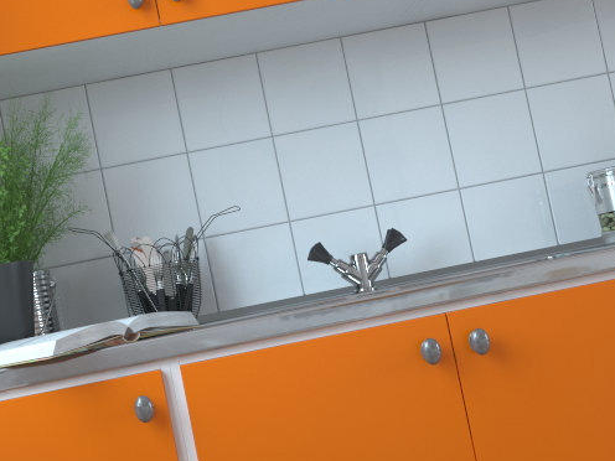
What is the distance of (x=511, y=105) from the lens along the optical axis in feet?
8.03

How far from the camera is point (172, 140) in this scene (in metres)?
2.33

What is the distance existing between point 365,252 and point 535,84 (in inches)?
20.6

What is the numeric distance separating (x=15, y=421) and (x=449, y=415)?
65cm

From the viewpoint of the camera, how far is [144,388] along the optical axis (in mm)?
1623

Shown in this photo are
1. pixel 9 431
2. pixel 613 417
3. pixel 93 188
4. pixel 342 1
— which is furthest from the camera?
pixel 93 188

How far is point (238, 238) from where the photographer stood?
2337mm

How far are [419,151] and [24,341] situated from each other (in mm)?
1056

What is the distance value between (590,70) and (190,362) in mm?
1271

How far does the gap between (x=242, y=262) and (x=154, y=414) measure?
748mm

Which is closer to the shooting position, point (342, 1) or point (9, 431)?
point (9, 431)

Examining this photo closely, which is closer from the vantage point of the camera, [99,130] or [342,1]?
[342,1]

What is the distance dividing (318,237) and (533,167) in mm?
493

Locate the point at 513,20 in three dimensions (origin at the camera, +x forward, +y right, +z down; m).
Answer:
(2.47, 0.44, -0.46)

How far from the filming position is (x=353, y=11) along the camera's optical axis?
221 cm

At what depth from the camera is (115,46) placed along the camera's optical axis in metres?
2.06

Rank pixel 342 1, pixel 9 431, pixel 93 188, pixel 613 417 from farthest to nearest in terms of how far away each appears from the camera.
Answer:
pixel 93 188 → pixel 342 1 → pixel 613 417 → pixel 9 431

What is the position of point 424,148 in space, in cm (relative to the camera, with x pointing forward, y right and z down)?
(241, 25, -18)

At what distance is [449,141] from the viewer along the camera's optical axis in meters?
2.42

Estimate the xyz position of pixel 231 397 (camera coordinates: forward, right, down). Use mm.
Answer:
(1642, -114, 250)

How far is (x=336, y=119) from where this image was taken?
94.1 inches

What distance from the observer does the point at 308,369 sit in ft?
5.46

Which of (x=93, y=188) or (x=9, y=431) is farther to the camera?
(x=93, y=188)
